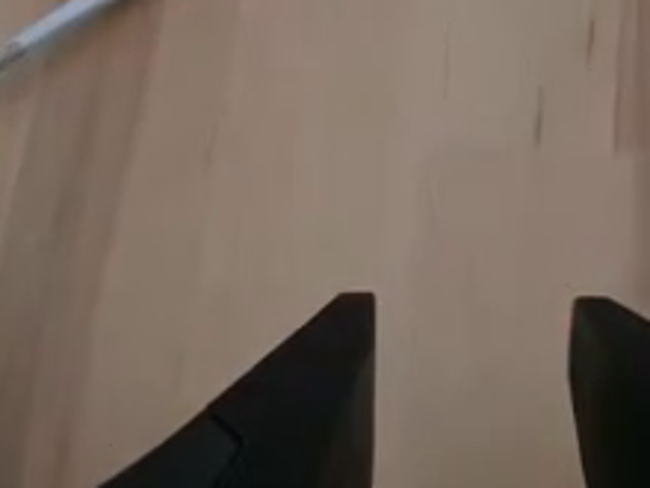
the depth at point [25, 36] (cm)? 23.2 cm
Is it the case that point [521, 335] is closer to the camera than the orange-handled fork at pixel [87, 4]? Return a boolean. True
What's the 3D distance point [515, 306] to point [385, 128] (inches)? 1.9 in
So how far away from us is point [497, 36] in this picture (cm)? 21.3 cm
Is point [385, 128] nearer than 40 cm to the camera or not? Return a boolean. True
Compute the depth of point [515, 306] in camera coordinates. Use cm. 19.8 cm
